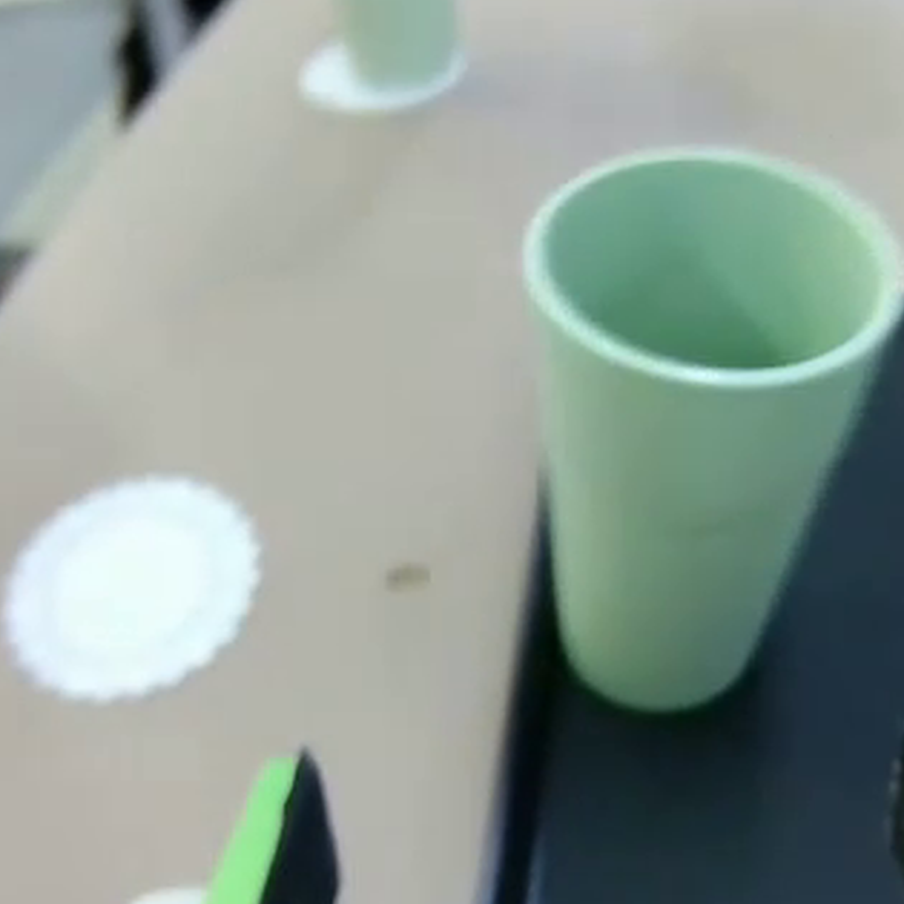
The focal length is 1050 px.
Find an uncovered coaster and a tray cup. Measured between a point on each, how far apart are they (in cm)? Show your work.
Uncovered coaster: pixel (133, 581), depth ~ 37.0 cm
Tray cup: pixel (695, 423), depth ~ 21.8 cm
Gap in the image plane ~ 19.0 cm
Depth gap = 37.0 - 21.8 = 15.2 cm
Straight-line distance = sqrt(gap in the image plane**2 + depth gap**2) = sqrt(19.0**2 + 15.2**2) = 24.3 cm
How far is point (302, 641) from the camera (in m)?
0.353
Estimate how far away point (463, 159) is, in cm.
55.2
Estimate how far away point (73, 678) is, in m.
0.341
